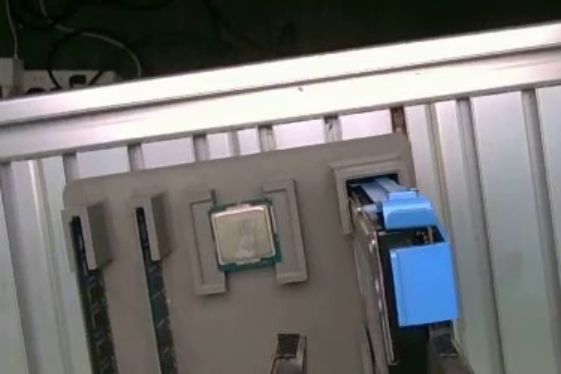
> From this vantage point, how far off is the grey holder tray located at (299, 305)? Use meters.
Somewhere near 0.349 meters.
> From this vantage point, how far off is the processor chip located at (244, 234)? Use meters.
Somewhere near 0.336 meters.
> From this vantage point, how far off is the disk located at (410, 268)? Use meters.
Somewhere near 0.197 meters.
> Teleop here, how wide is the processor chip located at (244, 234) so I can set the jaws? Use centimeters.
Roughly 3.3 centimeters.
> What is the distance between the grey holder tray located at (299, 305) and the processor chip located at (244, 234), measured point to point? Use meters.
~0.055 meters
